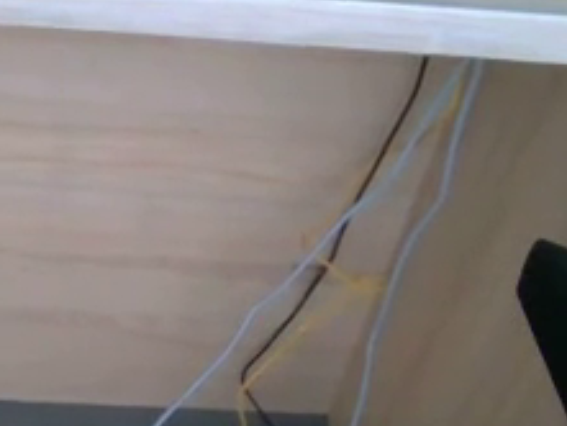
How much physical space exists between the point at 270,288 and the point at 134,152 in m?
0.283

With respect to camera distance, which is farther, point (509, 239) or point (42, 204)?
point (42, 204)

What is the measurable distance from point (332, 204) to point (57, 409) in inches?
20.78

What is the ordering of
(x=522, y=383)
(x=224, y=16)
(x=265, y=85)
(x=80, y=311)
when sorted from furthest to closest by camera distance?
(x=80, y=311) > (x=265, y=85) > (x=522, y=383) > (x=224, y=16)

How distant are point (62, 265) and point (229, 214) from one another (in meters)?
0.227

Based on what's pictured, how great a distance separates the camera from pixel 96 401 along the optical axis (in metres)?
1.257

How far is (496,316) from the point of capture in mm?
821

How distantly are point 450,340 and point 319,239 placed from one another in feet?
0.769

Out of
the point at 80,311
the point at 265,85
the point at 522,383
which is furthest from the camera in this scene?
the point at 80,311

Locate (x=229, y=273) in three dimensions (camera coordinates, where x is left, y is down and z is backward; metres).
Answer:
(0.073, 0.080, -1.109)

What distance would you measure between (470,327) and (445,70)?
10.41 inches

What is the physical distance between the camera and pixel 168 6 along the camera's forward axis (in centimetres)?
25.0

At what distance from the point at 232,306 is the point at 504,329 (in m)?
0.435

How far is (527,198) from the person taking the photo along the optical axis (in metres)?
0.794

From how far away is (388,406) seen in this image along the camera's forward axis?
1059mm

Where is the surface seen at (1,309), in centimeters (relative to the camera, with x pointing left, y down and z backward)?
(38.3, 13.0, -110.8)

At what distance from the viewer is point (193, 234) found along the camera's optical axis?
1060 mm

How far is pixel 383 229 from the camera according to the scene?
3.509 feet

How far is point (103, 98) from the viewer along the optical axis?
0.914m

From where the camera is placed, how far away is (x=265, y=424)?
129.0 cm

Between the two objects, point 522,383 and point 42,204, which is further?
point 42,204

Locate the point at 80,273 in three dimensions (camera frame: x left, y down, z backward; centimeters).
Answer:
(26.4, 7.9, -108.0)
